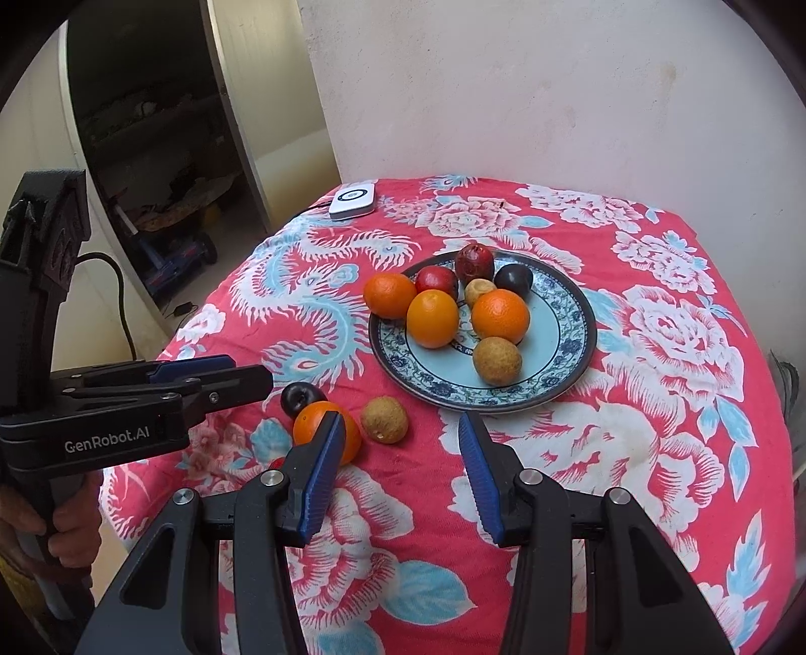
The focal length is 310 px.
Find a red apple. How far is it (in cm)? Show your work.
Position in the image: (441, 278)
Endpoints: (416, 277), (458, 285)
Size in the image = √((458 - 416)² + (285 - 277)²) = 43 px
Real size ≈ 2.8 cm
Distance = focal length · real size / size in the image = 310 · 2.8 / 43 = 20.2 cm
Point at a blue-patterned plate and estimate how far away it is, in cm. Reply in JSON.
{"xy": [558, 346], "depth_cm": 17.5}
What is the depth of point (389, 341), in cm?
19.6
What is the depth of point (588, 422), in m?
0.14
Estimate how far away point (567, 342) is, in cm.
17.4
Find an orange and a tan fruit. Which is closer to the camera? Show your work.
Orange: pixel (432, 317), depth ≈ 17.4 cm
Tan fruit: pixel (496, 360), depth ≈ 15.1 cm
Comparison: 15.1 < 17.4
Answer: tan fruit
